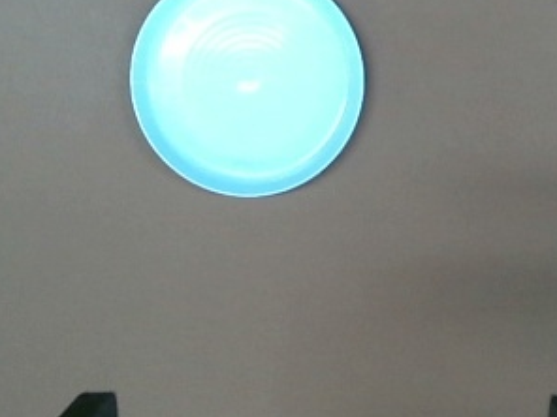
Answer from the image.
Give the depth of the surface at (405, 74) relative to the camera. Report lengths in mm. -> Looks like 586mm.
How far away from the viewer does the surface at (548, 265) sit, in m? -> The surface at (548, 265) sits about 0.599m away.
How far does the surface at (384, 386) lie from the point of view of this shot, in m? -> Close to 0.630m.
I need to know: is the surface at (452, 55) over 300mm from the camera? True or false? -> True.
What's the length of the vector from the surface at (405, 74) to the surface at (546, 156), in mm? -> Approximately 137mm.
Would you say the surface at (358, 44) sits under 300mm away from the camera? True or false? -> False.
